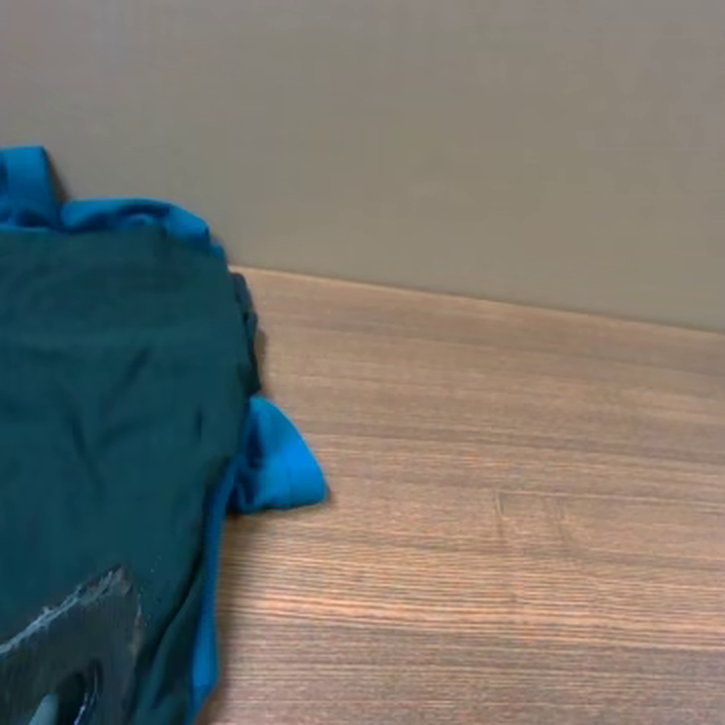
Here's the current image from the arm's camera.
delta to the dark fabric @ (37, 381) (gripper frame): 21.6 cm left / 8.2 cm down / 22.2 cm forward.
